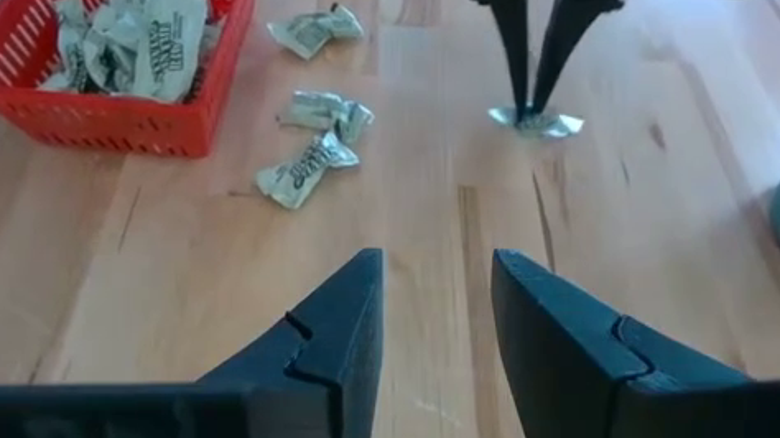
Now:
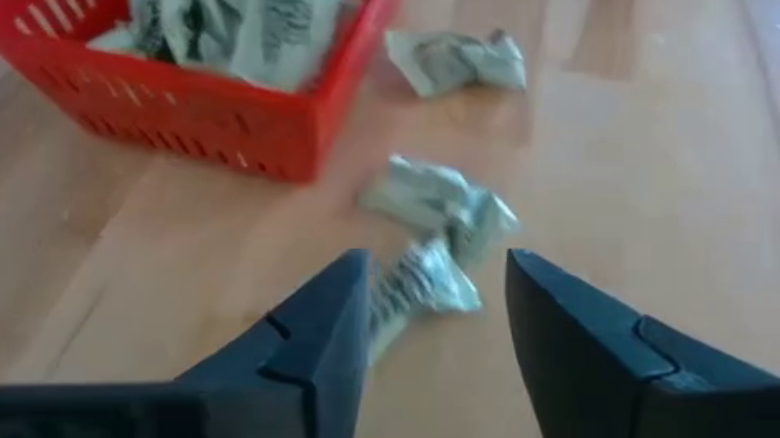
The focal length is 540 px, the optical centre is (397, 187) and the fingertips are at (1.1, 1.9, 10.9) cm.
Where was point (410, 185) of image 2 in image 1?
[310, 105]
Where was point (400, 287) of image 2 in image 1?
[313, 158]
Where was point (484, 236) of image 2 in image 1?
[355, 126]
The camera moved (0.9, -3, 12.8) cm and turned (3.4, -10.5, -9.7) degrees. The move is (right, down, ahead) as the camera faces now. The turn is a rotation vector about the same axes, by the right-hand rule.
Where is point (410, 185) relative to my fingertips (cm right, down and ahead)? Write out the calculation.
In image 1: (310, 105)
Lens distortion: small
Without the rotation = (310, 105) rotated by (-3.4, 10.5, 9.7) degrees = (422, 133)
Disparity in y = 133 - 185 = -52 px
Pixels from centre = 133 - 187 = -54 px
Depth = (focal length × move down - pixels from centre × move ahead) / disparity = (540 × (-3) - (-54) × 12.8) / (-52) = (-1620 - (-691.2)) / (-52) = -928.8 / (-52) = 17.9 cm
Right of the camera = (x - centre x) × depth / focal length = (410 - 397) × 17.9 / 540 = 0.4 cm
Down from the camera = (y - centre y) × depth / focal length = (185 - 187) × 17.9 / 540 = -0.1 cm
From the fingertips = (right, down, depth) - fingertips = (0.4, -0.1, 17.9) - (1.1, 1.9, 10.9) = (-0.7, -2.0, 7.0) cm
Would closing now pinch that exact spot? no
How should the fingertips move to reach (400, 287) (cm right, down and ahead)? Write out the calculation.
In image 1: (313, 158)
Lens distortion: small
Without the rotation = (313, 158) rotated by (-3.4, 10.5, 9.7) degrees = (416, 185)
Disparity in y = 185 - 287 = -102 px
Pixels from centre = 185 - 187 = -2 px
Depth = (focal length × move down - pixels from centre × move ahead) / disparity = (540 × (-3) - (-2) × 12.8) / (-102) = (-1620 - (-25.6)) / (-102) = -1594.4 / (-102) = 15.6 cm
Right of the camera = (x - centre x) × depth / focal length = (400 - 397) × 15.6 / 540 = 0.1 cm
Down from the camera = (y - centre y) × depth / focal length = (287 - 187) × 15.6 / 540 = 2.9 cm
From the fingertips = (right, down, depth) - fingertips = (0.1, 2.9, 15.6) - (1.1, 1.9, 10.9) = (-1.0, 1.0, 4.7) cm
Would closing now pinch that exact spot? no
